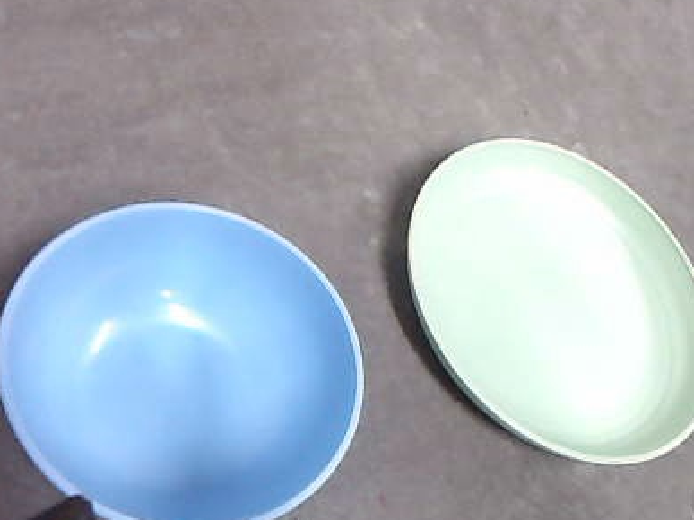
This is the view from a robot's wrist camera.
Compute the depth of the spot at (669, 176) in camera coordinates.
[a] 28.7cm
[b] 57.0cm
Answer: b
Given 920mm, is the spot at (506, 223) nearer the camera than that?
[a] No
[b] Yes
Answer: b
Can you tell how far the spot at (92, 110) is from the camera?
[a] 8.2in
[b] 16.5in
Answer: b
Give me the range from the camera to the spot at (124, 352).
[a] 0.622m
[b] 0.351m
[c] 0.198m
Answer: b
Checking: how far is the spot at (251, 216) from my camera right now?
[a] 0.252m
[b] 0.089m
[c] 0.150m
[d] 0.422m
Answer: d
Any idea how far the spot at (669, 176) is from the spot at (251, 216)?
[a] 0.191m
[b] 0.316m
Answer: b
